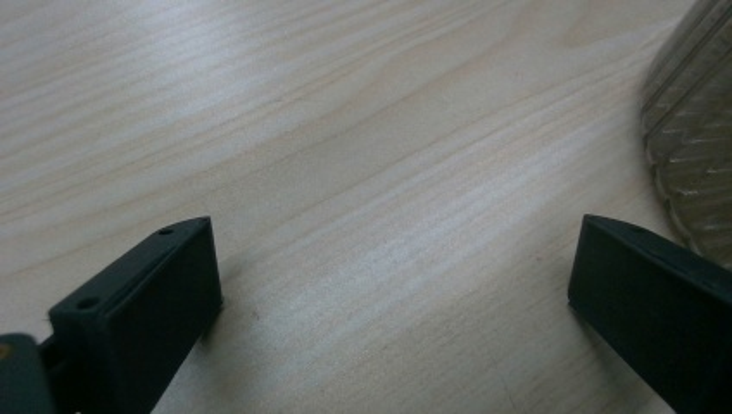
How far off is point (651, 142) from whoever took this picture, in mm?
I'd estimate 118 millimeters.
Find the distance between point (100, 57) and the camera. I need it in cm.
About 13.8 centimeters.
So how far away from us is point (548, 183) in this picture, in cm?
Close to 11.5 centimeters.
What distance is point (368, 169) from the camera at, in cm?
Around 11.7 centimeters.
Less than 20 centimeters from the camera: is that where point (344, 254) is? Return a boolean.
True
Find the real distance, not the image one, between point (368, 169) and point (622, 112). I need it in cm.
Somewhere around 9.1 centimeters.
